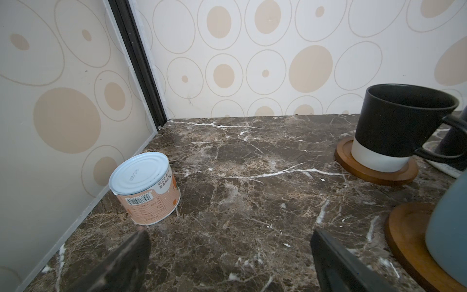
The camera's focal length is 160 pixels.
Input: What is the forward (approach-axis) distance from the jaw tips to the black mug near [404, 112], in centimetres?
Output: 12.9 cm.
Input: My fingers vs the black mug near [404, 112]: how far apart, left to right, in centimetres?
Output: Right by 21.1 cm.
Input: Say whether I should move up or down, in my camera's view, to point at the black mug near [404, 112].
Output: Up.
